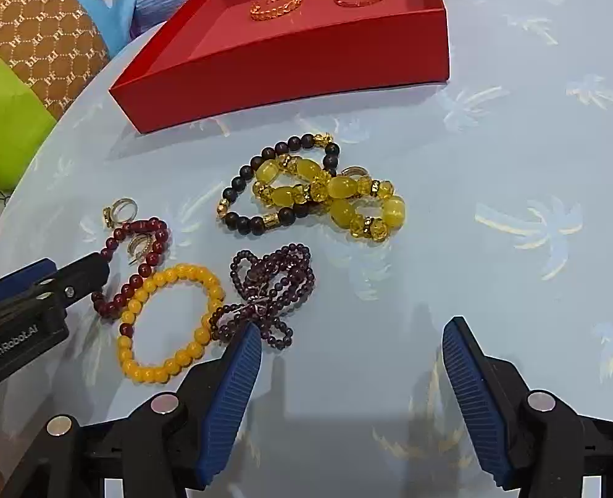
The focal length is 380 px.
closest to cam between the spot at pixel (29, 240) and the spot at pixel (295, 245)? -> the spot at pixel (295, 245)
Camera distance of the spot at pixel (383, 405)? -> 132 millimeters
I'm checking: the spot at pixel (142, 108) further than 140 millimeters from the camera? -> yes
which of the spot at pixel (308, 229) and the spot at pixel (162, 443) does the camera see from farther away -> the spot at pixel (308, 229)
The spot at pixel (350, 254) is how far from the camera? -> 170 millimeters
